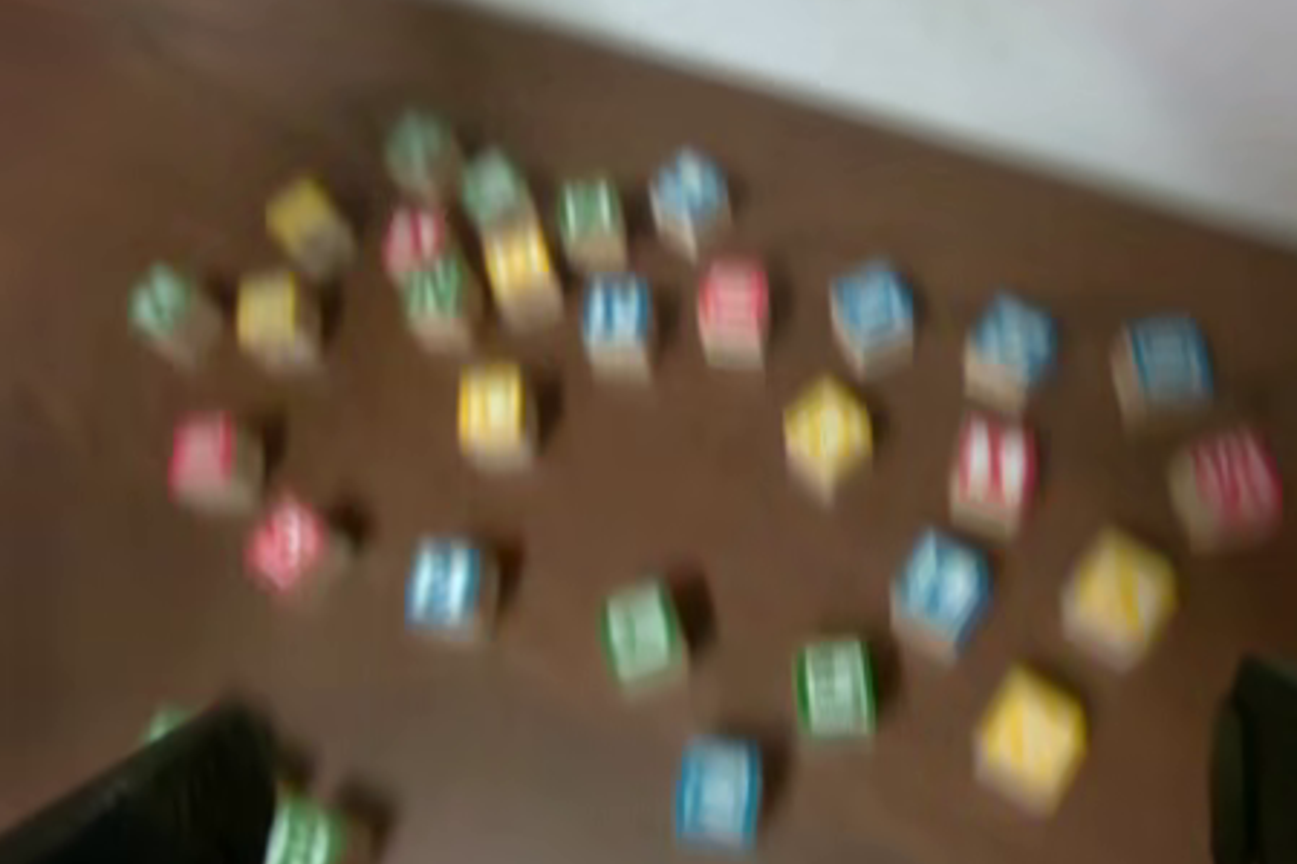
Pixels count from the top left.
<question>Reading the scene right to left like a line of text, which comes first, the blue-edged cube at pixel (717,778) or the yellow-faced cube at pixel (1032,729)? Format: JSON</question>
<answer>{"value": "the yellow-faced cube"}</answer>
<question>Listing the blue-edged cube at pixel (717,778) and the yellow-faced cube at pixel (1032,729) by position from left to right, someone accidentally reversed the order. Which ended up first, the blue-edged cube at pixel (717,778) or the yellow-faced cube at pixel (1032,729)? Format: JSON</question>
<answer>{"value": "the yellow-faced cube"}</answer>
